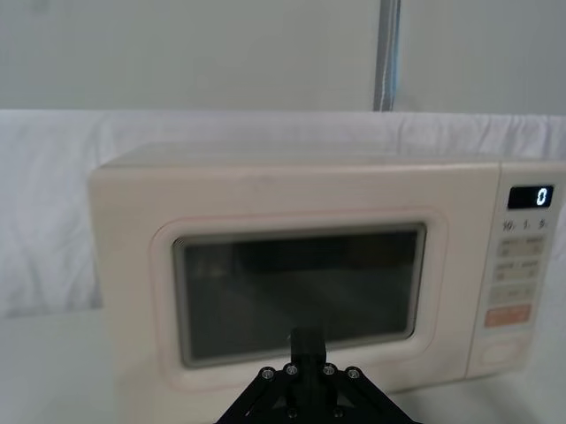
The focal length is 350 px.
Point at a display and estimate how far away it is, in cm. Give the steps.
Pixel: (525, 196)
Endpoints: (530, 187), (531, 208)
Span in pixels = sqrt((531 - 530)^2 + (208 - 187)^2) = 21 px
Actual span ≈ 2.1 cm
Distance from the camera = focal length * actual span / span in pixels = 350 * 2.1 / 21 = 35.0 cm
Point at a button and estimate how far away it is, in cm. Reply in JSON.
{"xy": [508, 315], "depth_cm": 36.7}
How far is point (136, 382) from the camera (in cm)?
29.4
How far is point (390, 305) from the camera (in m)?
0.341
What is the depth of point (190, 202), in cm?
26.1
